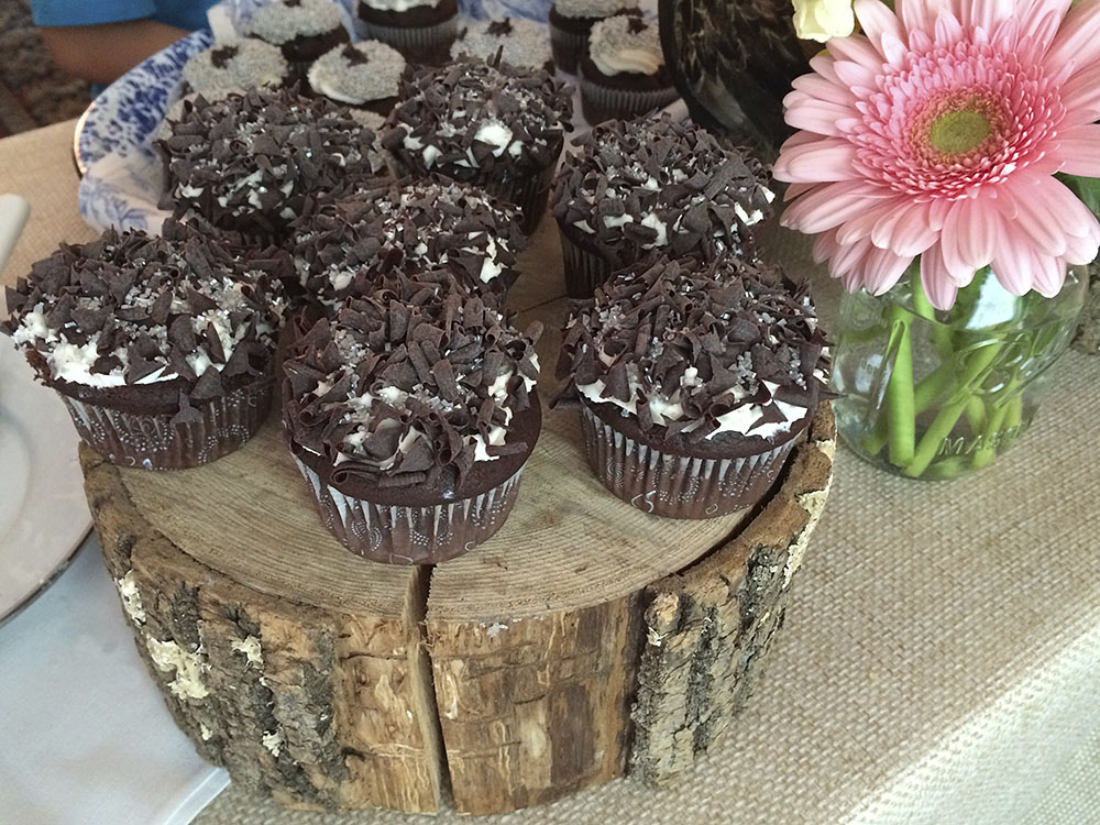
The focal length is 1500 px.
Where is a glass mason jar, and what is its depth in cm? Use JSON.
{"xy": [945, 372], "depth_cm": 50.2}
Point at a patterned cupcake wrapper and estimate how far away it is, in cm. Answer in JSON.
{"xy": [411, 523], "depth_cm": 42.0}
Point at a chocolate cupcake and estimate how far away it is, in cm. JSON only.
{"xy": [413, 422], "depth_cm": 40.4}
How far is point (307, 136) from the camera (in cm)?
51.8
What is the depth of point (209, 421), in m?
0.444
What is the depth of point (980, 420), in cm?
52.9
